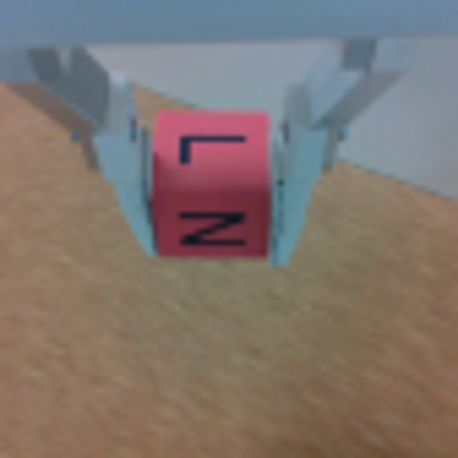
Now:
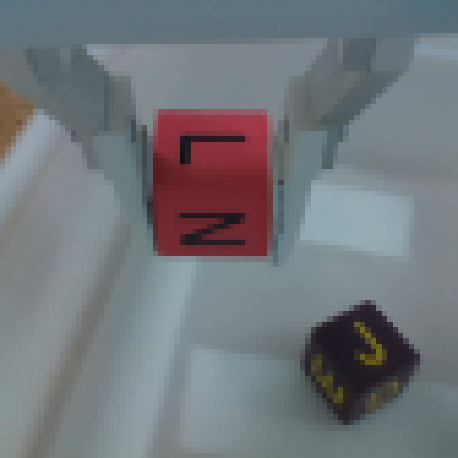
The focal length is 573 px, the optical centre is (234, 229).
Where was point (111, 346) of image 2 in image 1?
out of view
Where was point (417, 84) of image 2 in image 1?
out of view
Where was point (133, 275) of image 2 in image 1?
out of view
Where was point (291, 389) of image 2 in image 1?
out of view
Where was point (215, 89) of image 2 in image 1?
out of view
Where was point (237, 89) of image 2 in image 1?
out of view
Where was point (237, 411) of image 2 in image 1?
out of view
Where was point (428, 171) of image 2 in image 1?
out of view
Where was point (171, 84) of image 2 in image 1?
out of view
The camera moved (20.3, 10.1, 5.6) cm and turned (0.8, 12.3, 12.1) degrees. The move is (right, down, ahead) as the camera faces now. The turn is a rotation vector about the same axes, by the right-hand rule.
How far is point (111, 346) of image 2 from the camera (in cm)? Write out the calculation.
Match in image 1: out of view, so can't triangulate
Estimated depth ≈ 29.6 cm
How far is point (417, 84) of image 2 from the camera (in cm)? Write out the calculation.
Match in image 1: out of view, so can't triangulate
Estimated depth ≈ 33.6 cm
